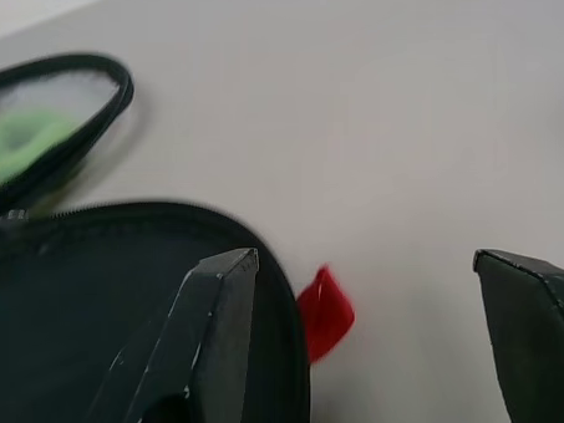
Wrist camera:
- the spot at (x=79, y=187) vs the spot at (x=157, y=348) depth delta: 16.0cm
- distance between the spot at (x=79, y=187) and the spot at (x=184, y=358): 18.2cm
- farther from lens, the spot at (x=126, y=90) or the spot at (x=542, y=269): the spot at (x=126, y=90)
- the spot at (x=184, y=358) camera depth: 6.4cm
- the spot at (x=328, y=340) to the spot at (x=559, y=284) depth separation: 5.6cm
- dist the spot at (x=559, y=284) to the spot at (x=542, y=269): 0.6cm
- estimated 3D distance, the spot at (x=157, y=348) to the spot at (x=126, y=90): 21.6cm
